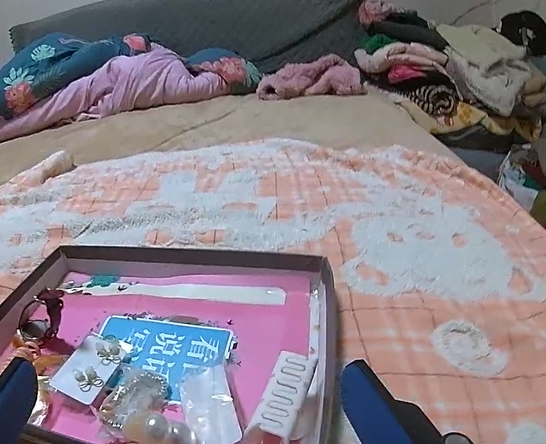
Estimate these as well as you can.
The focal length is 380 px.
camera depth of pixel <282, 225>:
50.0 cm
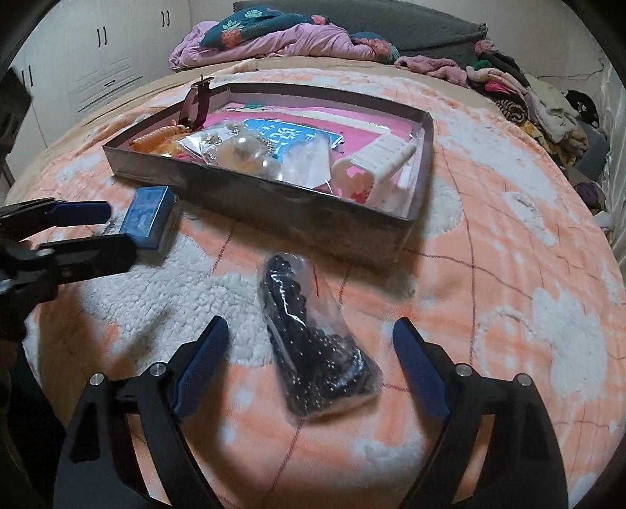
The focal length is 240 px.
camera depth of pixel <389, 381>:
9.2 cm
